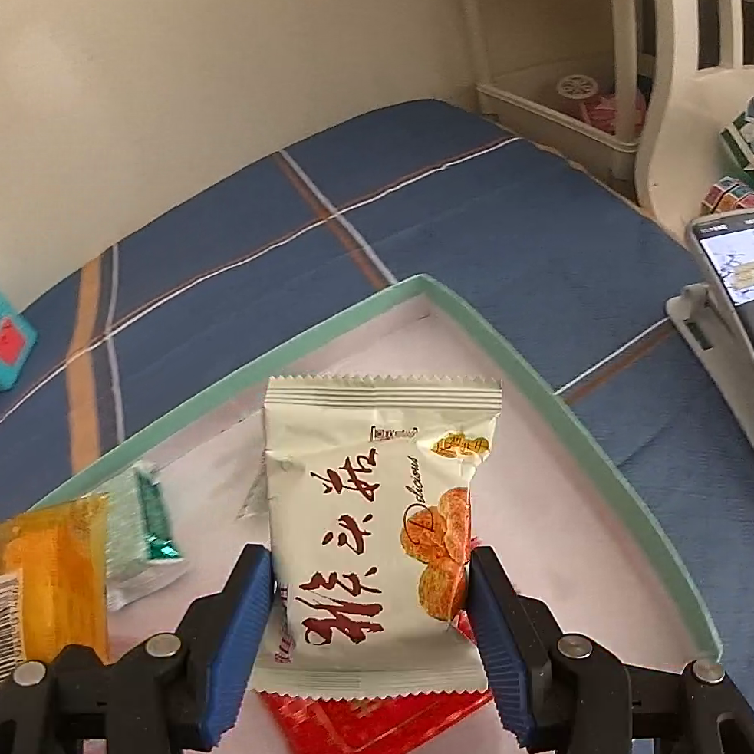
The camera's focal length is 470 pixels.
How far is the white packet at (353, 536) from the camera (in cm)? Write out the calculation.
Physical span ≈ 4.9 cm
Edges: (269, 533), (470, 542)
Span in pixels = √((470 - 269)² + (542 - 533)²) = 201 px
Distance from the camera = focal length · physical span / span in pixels = 470 · 4.9 / 201 = 11.5 cm
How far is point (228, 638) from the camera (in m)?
0.080
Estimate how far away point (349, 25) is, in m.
0.344
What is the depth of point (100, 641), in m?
0.133
